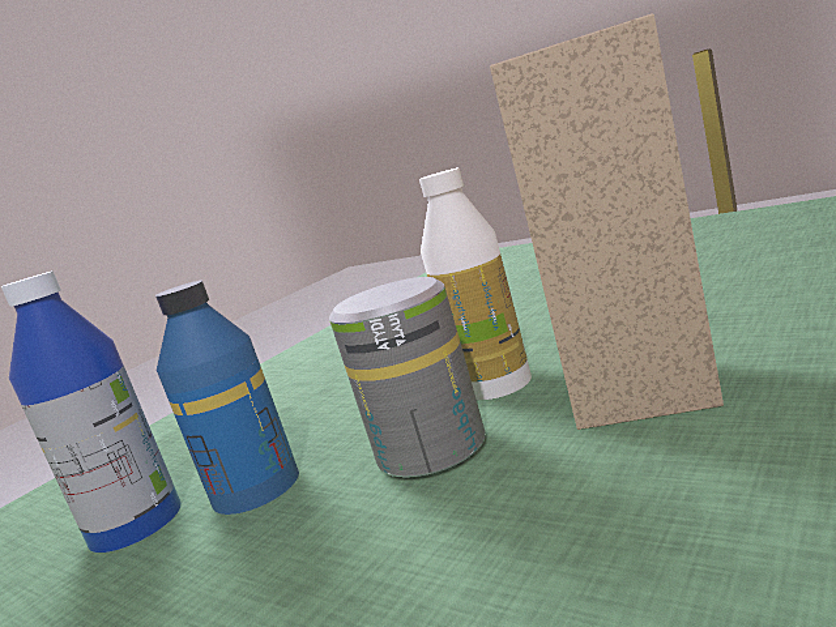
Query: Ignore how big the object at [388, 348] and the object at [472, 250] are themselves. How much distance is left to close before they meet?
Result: 3.7 centimeters
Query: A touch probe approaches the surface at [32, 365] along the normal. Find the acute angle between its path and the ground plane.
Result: 28°
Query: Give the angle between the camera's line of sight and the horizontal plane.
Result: 14°
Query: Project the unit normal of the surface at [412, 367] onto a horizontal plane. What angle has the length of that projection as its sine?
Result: 90°
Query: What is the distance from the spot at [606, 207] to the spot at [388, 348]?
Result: 14.4 centimeters
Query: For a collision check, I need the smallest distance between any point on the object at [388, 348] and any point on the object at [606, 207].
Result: 5.8 centimeters
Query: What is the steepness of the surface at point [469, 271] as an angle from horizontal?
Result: 89°
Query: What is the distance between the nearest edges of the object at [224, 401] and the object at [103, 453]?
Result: 2.4 centimeters
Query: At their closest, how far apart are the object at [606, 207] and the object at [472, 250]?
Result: 4.0 centimeters
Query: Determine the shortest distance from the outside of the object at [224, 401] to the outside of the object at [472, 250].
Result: 13.5 centimeters
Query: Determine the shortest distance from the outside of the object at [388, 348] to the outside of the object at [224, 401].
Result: 5.9 centimeters
